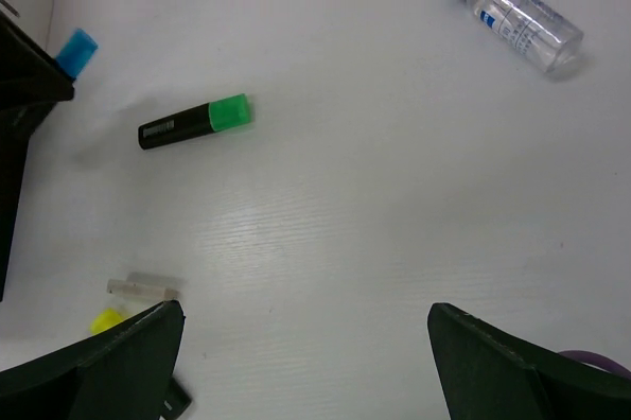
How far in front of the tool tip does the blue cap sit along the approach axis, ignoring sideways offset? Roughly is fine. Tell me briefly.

Roughly 24 cm ahead of the tips.

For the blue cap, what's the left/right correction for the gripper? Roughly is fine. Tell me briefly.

For the blue cap: 18 cm left.

